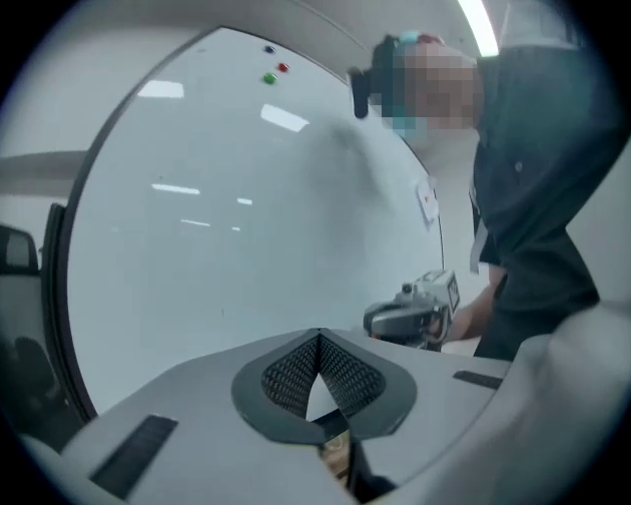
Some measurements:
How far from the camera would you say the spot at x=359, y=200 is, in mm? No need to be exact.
Approximately 288 millimetres
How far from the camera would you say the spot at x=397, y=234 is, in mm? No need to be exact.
Approximately 368 millimetres
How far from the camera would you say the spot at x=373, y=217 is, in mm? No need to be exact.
Approximately 311 millimetres
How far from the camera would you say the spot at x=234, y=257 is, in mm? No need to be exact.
Approximately 155 millimetres
